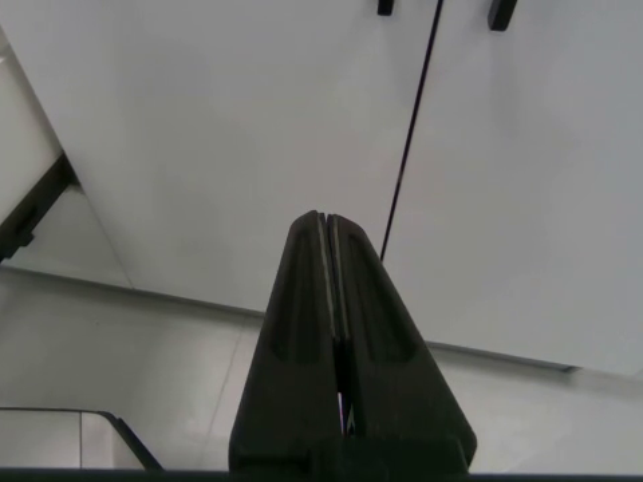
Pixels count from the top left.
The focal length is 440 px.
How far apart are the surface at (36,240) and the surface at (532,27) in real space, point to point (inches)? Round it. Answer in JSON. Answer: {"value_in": 28}
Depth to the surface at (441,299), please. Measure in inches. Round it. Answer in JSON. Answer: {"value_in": 25}
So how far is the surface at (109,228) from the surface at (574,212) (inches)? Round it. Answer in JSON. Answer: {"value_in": 23}
